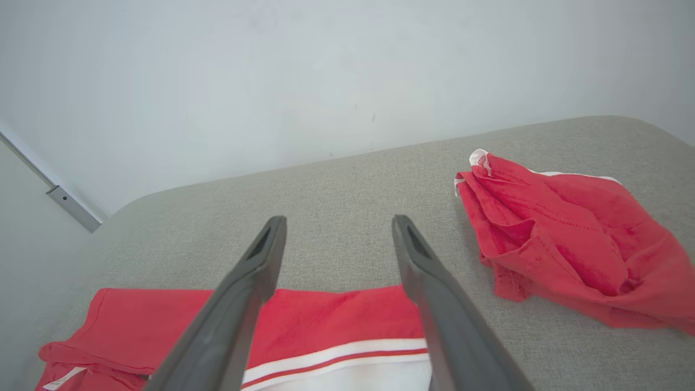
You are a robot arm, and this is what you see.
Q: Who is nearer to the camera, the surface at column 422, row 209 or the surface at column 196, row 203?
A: The surface at column 422, row 209
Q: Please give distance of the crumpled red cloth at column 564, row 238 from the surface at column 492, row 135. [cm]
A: 26.9 centimeters
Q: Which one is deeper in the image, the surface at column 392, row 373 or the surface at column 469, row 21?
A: The surface at column 469, row 21
